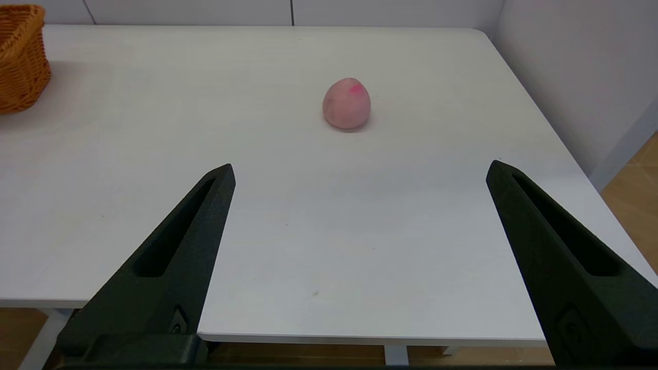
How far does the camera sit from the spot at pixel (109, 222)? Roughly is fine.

Roughly 32 cm from the viewpoint.

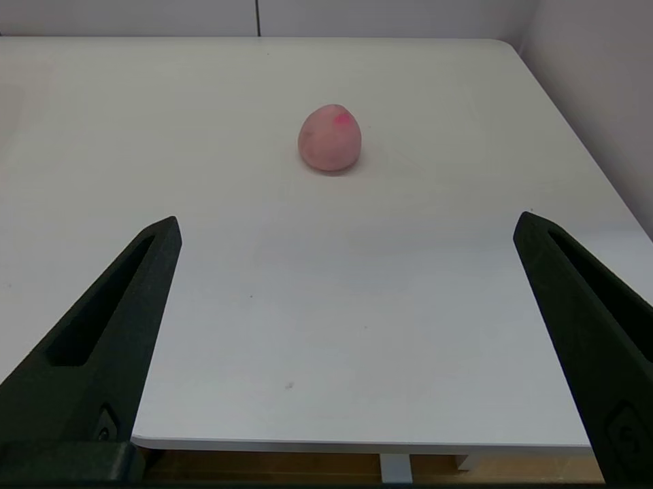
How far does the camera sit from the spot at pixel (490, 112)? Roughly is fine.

Roughly 49 cm from the viewpoint.

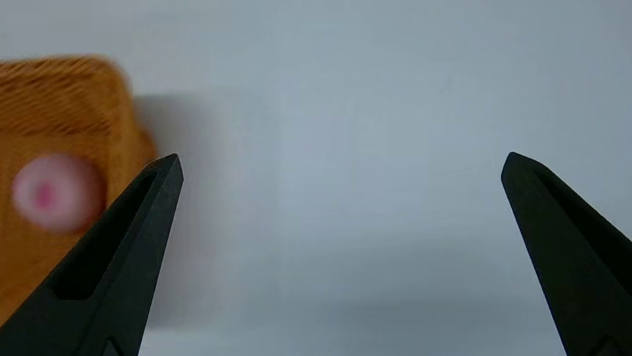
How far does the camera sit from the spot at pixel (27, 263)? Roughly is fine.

Roughly 39 cm from the viewpoint.

